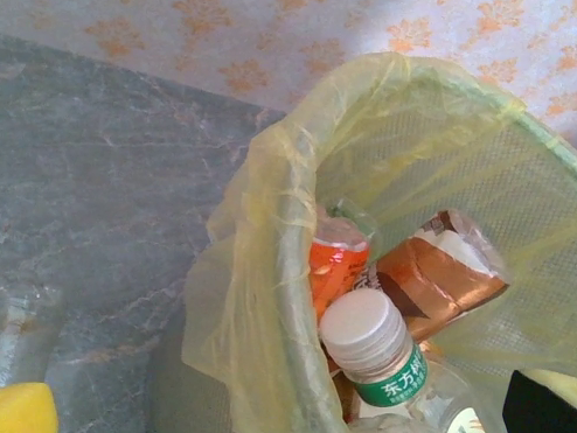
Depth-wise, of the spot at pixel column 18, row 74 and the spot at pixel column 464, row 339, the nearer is the spot at pixel column 464, row 339.
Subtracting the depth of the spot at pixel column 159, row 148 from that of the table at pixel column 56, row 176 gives -6.9 centimeters.
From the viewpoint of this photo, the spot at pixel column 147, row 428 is 35.0 centimeters away.
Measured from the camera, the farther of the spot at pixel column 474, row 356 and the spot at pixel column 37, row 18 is the spot at pixel column 37, row 18.
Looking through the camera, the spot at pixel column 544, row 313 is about 31.3 centimeters away.
